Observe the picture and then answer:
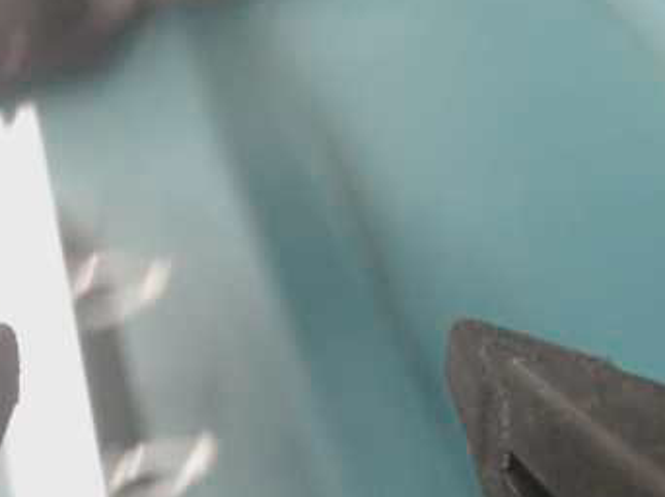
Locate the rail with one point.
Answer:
[34,383]

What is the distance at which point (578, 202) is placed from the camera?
0.650m

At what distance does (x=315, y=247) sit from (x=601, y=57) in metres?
0.219

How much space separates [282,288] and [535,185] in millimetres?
145

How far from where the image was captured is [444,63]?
29.42 inches

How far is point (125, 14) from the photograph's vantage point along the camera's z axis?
78.3 cm

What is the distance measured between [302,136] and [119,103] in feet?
0.387

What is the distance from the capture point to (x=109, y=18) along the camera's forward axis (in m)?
0.778

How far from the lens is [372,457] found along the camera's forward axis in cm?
53.8

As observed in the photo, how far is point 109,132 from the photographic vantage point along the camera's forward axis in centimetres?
72.3

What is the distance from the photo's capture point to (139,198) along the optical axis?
0.678 meters

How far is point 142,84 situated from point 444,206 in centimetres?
21.4

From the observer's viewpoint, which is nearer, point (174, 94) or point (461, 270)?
point (461, 270)

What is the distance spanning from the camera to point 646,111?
0.699 m

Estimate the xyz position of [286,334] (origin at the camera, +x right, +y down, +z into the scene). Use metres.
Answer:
(-0.021, 0.041, 0.595)

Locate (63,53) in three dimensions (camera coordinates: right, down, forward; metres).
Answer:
(-0.164, -0.120, 0.764)

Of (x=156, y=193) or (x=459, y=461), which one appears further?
(x=156, y=193)

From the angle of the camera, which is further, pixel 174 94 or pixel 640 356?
pixel 174 94
